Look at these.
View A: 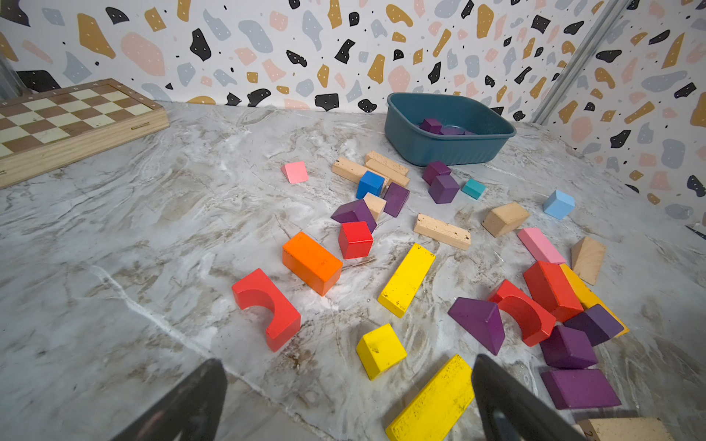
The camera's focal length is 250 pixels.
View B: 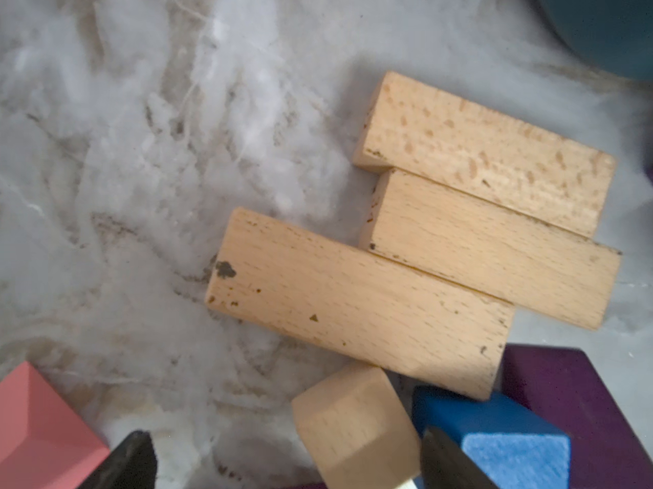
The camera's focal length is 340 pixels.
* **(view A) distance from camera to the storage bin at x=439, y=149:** 42.5 cm
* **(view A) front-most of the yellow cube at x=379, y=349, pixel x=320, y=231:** the yellow cube at x=379, y=349
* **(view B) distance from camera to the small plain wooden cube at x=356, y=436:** 9.2 cm
